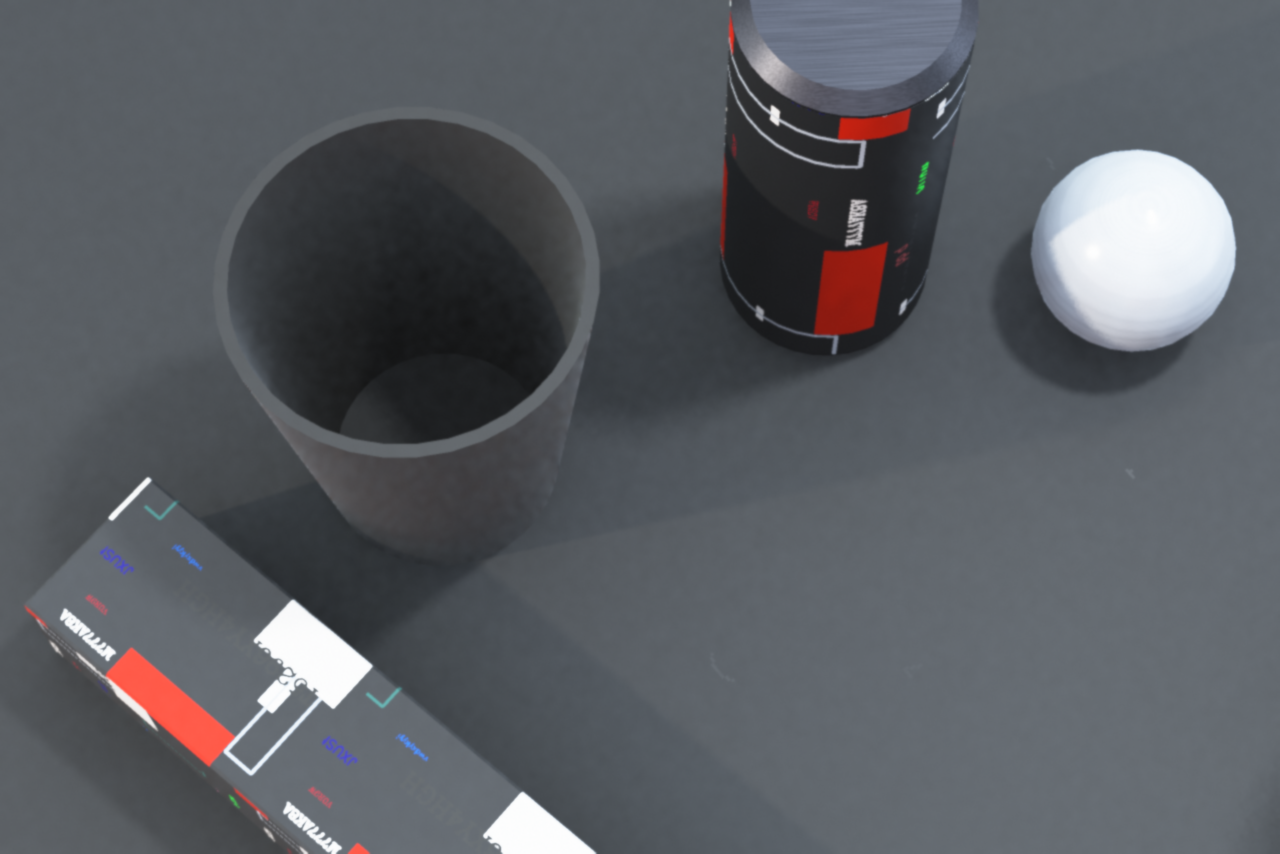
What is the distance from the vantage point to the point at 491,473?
23.93 inches

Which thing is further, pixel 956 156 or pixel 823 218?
pixel 956 156

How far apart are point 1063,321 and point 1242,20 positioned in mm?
113

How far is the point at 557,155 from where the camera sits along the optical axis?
0.72m

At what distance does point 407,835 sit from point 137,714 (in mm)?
78

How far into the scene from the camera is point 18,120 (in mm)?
728

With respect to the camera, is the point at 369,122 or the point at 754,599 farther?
the point at 754,599

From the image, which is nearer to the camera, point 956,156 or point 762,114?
point 762,114

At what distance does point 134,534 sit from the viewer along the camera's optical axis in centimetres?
64.6

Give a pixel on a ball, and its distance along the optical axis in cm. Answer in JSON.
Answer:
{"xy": [1133, 250], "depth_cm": 65.9}

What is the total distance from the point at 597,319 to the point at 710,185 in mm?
48

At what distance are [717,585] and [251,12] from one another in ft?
0.67

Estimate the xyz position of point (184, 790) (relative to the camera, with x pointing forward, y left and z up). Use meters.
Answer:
(0.659, 0.109, -0.087)

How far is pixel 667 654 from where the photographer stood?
67.1cm

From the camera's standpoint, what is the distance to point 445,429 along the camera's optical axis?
0.69 metres

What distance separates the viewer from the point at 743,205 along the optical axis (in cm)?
64.5

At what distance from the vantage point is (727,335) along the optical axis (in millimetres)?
703

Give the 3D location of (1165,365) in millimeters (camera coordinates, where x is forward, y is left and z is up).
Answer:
(699, -133, 16)
